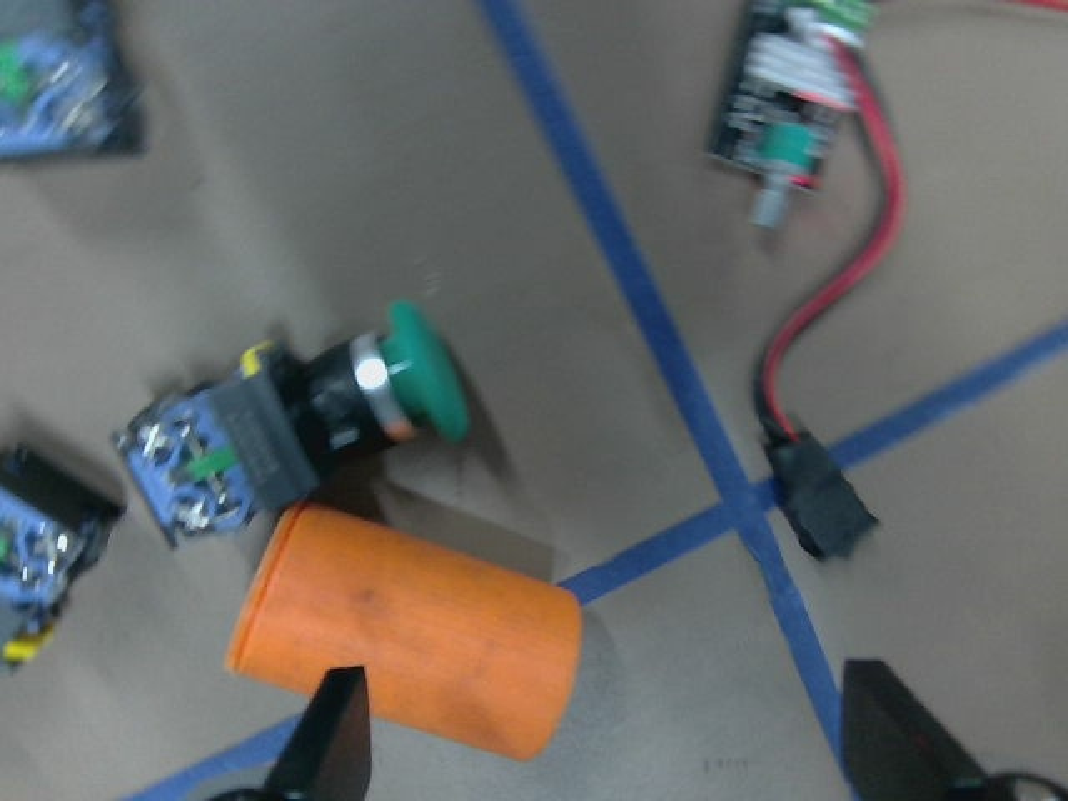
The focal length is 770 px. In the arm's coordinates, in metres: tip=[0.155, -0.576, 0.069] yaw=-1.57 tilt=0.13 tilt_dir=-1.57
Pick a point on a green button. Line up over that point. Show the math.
Green button: at (409, 376)
Spot straight below the gripper: (564, 601)
Offset right in the image ≈ -0.038 m
Offset up in the image ≈ 0.061 m
Image right, in the arm's axes = (cos(yaw), sin(yaw)) = (cos(-1.57), sin(-1.57)) = (0.001, -1.000)
Image up, in the arm's axes = (-sin(yaw), cos(yaw)) = (1.000, 0.001)
Move = offset right × image right + offset up × image up = -0.038 × (0.001, -1.000) + 0.061 × (1.000, 0.001) = (0.061, 0.038) m
Goal = tip + move = (0.155, -0.576) + (0.061, 0.038) = (0.216, -0.538) m
Length of the move = √(0.061² + 0.038²) = 0.072 m
Lined up before moving (within 0.02 m)? 0.072 ≥ 0.02, so no
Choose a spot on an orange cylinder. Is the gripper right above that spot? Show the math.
Orange cylinder: at (409, 631)
Spot straight below the gripper: (564, 601)
Offset right in the image ≈ -0.040 m
Offset up in the image ≈ -0.002 m
Image right, in the arm's axes = (cos(yaw), sin(yaw)) = (cos(-1.57), sin(-1.57)) = (0.001, -1.000)
Image up, in the arm's axes = (-sin(yaw), cos(yaw)) = (1.000, 0.001)
Move = offset right × image right + offset up × image up = -0.040 × (0.001, -1.000) + (-0.002) × (1.000, 0.001) = (-0.002, 0.040) m
Goal = tip + move = (0.155, -0.576) + (-0.002, 0.040) = (0.153, -0.536) m
Length of the move = √((-0.002)² + 0.040²) = 0.040 m
Lined up (within 0.02 m)? 0.040 ≥ 0.02, so no
